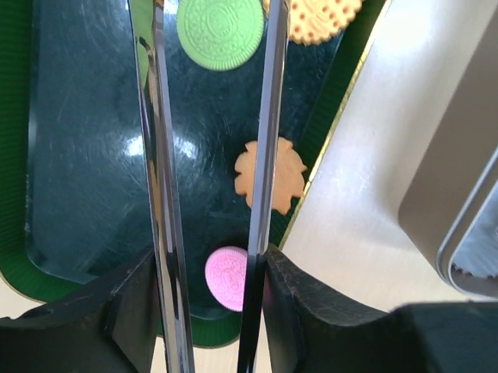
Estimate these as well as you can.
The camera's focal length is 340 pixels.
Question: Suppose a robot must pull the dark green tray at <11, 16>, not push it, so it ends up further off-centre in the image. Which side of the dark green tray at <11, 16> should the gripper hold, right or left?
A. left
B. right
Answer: A

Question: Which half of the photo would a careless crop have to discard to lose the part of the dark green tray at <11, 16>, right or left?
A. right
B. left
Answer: B

